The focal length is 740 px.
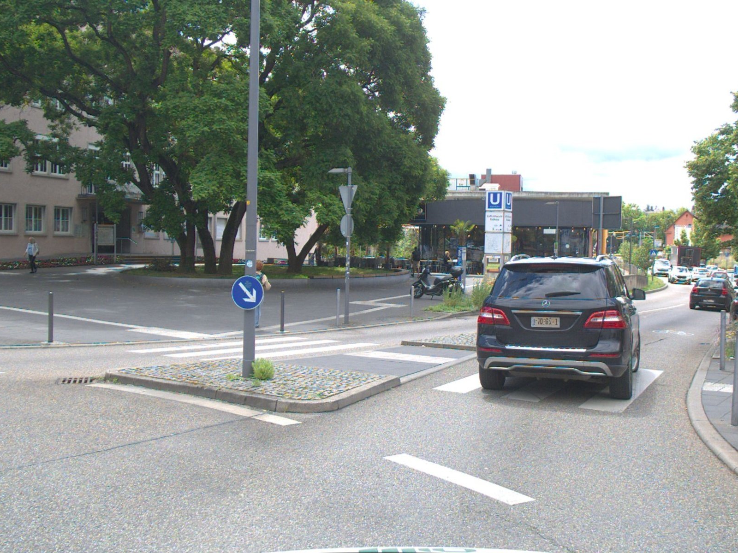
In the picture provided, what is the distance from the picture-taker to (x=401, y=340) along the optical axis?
55.0 feet

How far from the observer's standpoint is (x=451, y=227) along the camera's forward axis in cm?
4558

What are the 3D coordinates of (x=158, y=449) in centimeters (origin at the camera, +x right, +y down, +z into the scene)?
(-178, 139, 634)

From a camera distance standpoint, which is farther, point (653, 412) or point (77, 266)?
point (77, 266)

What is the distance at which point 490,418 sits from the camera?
7984 millimetres

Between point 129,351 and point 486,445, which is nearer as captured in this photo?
point 486,445

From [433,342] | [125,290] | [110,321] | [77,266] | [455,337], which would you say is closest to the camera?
[433,342]

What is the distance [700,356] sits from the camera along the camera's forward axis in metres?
14.7

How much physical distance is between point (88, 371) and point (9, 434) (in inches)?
168

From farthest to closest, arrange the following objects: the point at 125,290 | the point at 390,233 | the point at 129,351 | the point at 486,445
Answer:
the point at 390,233 > the point at 125,290 > the point at 129,351 > the point at 486,445

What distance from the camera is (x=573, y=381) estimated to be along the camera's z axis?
8.94 meters

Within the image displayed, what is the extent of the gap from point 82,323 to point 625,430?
13.6 m

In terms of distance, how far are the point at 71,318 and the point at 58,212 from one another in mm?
28126

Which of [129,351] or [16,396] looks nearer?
[16,396]

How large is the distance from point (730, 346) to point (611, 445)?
8.69 m

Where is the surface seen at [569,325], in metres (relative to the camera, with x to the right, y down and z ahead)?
(2.35, 0.55, 8.69)

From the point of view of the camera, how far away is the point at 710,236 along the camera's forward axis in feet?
54.8

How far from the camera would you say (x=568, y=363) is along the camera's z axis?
8537 millimetres

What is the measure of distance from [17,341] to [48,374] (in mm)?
4448

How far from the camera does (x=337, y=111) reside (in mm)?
26898

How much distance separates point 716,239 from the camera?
16682 millimetres

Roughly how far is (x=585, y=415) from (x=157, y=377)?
5314 mm

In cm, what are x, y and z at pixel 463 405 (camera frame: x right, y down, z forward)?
(112, 145, 879)
